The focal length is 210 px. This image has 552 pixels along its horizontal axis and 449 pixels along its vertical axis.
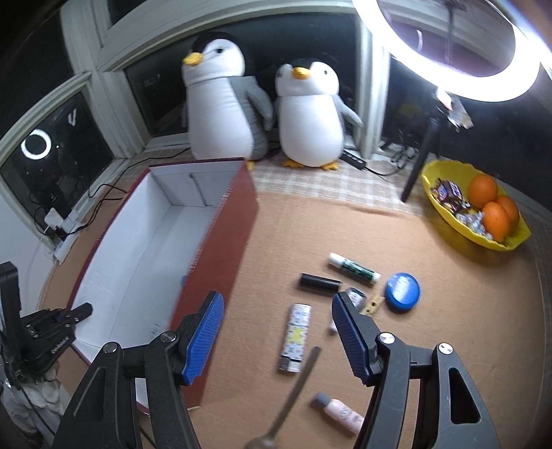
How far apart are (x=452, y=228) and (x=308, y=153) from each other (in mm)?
299

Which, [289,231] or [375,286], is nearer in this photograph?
[375,286]

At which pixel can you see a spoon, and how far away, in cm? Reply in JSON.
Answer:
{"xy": [290, 397], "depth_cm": 18.9}

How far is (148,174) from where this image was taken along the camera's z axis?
0.309 m

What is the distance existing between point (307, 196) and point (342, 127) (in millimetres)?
146

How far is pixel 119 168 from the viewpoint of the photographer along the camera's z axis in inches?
21.59

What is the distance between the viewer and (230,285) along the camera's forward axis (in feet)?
0.868

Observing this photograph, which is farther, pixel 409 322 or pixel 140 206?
pixel 140 206

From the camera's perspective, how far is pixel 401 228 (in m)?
0.297

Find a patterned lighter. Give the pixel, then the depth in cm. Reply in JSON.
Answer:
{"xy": [296, 337], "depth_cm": 22.2}

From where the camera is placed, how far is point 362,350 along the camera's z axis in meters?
0.068

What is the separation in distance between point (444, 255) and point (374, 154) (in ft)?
0.874

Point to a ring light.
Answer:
(483, 83)

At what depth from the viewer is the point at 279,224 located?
0.329 m

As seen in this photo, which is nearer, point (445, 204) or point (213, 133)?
point (445, 204)

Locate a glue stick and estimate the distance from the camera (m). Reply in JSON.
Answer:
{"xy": [354, 272], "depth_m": 0.257}

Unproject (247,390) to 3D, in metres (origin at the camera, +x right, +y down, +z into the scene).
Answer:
(-0.034, 0.172, 0.198)

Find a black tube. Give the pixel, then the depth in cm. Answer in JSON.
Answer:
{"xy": [319, 283], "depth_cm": 25.2}

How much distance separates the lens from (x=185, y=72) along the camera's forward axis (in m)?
0.282

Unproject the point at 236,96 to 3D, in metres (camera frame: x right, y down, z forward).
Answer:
(-0.073, -0.257, 0.315)

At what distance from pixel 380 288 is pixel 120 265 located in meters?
0.384

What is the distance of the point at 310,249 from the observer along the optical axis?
29.7 centimetres

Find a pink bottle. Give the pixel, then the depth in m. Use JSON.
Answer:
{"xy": [340, 413], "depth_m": 0.158}
